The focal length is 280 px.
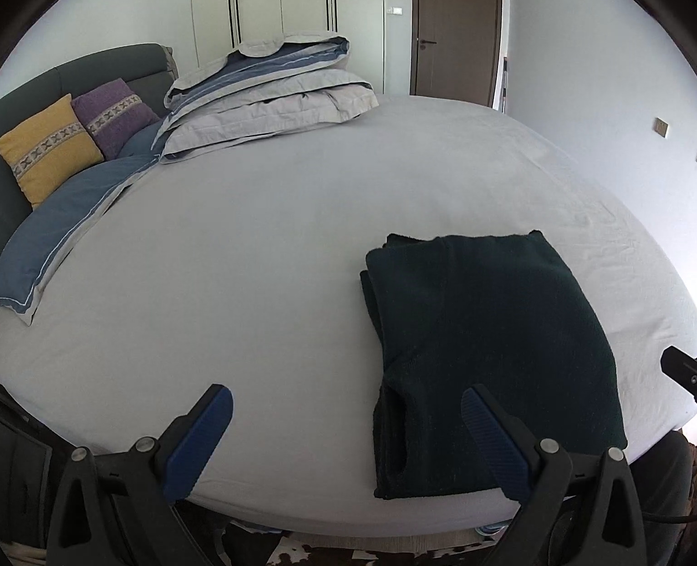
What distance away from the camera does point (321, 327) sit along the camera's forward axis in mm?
268

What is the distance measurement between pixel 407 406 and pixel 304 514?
118 mm

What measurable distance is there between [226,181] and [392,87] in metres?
2.511

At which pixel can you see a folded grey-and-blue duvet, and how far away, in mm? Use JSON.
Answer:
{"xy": [272, 93], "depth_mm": 694}

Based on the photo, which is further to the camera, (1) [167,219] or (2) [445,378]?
(1) [167,219]

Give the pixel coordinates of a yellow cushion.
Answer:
(46, 148)

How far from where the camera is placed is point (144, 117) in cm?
88.2

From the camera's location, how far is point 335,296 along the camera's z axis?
0.294 m

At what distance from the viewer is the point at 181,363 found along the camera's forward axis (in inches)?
9.36

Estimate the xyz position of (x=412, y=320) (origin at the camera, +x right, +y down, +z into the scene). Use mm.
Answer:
(59, 35, 253)

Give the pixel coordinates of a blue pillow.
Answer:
[58,225]

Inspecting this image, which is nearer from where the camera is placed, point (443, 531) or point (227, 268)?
point (443, 531)

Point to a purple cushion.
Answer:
(113, 113)

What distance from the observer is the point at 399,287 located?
0.282 m

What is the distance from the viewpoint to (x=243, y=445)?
0.188m

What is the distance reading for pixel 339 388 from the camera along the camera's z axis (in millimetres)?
224

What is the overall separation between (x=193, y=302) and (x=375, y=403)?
23.3cm

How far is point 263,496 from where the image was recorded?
0.161 meters

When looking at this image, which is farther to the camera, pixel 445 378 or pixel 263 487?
pixel 445 378

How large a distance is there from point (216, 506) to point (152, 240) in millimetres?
422

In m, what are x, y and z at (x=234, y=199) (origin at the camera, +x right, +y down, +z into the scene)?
(-0.205, -0.153, 0.463)
